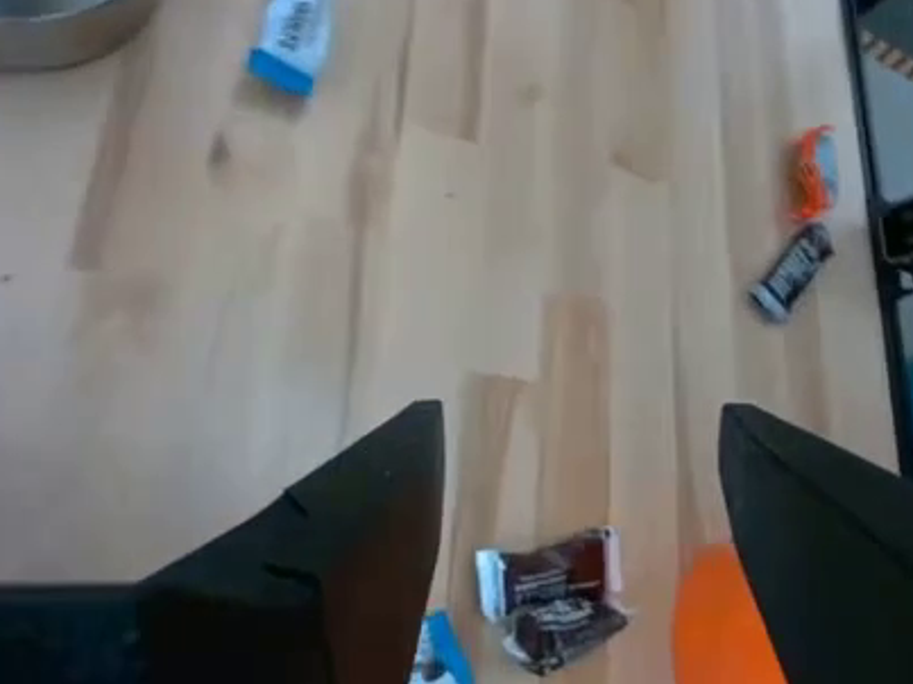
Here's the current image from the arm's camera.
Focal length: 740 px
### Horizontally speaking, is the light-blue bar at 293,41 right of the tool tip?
no

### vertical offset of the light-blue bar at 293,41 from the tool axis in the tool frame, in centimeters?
up: 5.5 centimeters

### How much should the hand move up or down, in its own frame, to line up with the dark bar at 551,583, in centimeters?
down: 18.3 centimeters

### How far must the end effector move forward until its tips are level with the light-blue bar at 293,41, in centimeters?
27.5 centimeters

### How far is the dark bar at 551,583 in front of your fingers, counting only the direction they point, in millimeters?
180 millimeters

